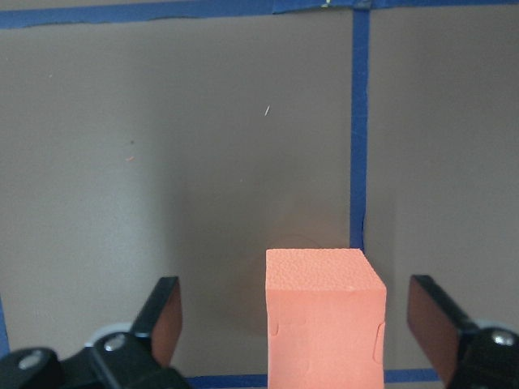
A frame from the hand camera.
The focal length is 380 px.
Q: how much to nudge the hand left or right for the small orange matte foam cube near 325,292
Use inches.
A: 0.7 inches right
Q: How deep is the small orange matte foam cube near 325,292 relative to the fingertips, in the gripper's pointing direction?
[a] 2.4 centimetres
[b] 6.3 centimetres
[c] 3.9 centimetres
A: [a]
